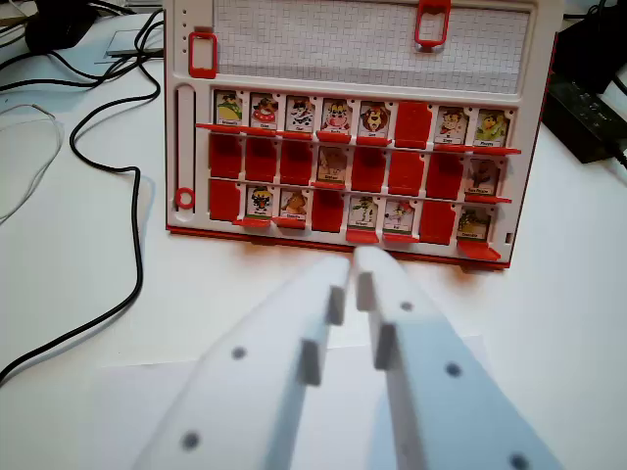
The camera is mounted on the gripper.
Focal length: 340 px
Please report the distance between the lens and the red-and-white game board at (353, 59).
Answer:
Approx. 0.272 meters.
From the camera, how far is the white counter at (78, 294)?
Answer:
Approx. 0.289 meters.
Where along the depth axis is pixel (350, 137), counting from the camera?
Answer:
Approx. 0.277 meters.
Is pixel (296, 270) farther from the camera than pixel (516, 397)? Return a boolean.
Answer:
True
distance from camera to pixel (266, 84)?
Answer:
Approx. 0.279 meters.
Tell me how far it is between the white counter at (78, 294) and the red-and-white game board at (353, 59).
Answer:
Approx. 0.301 meters.
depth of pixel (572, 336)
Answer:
Approx. 0.265 meters.
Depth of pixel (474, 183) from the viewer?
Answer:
Approx. 0.286 meters.
